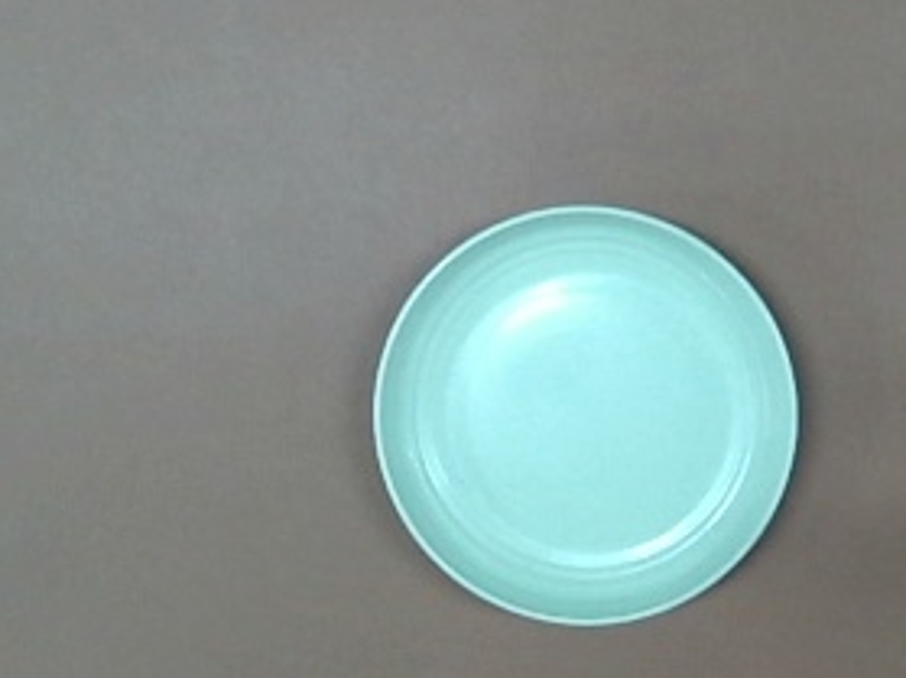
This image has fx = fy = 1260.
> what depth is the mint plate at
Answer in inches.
24.2 inches
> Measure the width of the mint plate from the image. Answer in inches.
7.9 inches
